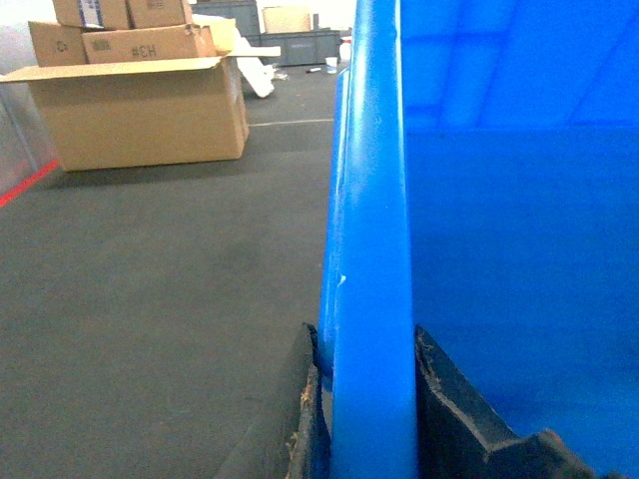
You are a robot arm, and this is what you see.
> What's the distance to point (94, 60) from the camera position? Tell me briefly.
It's about 95.1 centimetres away.
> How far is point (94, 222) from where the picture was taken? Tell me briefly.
I'd estimate 79.3 centimetres.
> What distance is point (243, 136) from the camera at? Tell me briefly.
It's 115.9 centimetres away.
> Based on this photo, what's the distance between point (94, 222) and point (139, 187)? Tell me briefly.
About 17.5 centimetres, straight-line.
